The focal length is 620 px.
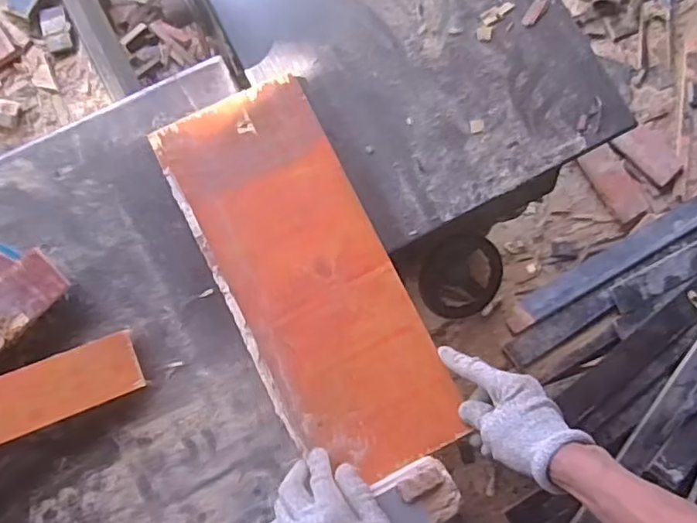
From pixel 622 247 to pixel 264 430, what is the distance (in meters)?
1.136

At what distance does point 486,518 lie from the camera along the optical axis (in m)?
1.428

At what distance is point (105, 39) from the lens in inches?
30.66

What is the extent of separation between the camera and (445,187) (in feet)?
2.359

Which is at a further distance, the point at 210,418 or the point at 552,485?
the point at 210,418

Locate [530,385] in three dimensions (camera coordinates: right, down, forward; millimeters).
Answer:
(178, 122, 609)

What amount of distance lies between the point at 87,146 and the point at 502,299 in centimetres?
101.4

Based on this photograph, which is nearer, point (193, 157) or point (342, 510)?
point (342, 510)

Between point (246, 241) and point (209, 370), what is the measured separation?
0.480ft

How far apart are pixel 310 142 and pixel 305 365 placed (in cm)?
24.9

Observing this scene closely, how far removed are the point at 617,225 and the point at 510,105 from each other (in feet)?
2.889

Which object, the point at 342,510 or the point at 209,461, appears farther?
the point at 209,461

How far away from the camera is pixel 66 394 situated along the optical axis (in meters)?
0.635

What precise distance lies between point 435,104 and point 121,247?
39.8 centimetres

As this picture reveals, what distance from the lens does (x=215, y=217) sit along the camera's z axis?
2.263ft

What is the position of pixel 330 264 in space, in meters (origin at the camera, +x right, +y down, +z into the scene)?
(-0.020, 0.004, 0.687)

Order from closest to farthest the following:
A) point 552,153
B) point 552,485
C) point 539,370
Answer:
point 552,485, point 552,153, point 539,370

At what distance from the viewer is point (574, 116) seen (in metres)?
0.744

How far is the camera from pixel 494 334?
1.445 metres

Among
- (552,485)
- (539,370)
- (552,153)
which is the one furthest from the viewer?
(539,370)

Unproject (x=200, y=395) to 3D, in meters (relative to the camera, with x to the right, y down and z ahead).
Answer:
(-0.160, 0.146, 0.673)

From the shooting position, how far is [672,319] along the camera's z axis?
54.25 inches

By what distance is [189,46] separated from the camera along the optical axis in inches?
49.61
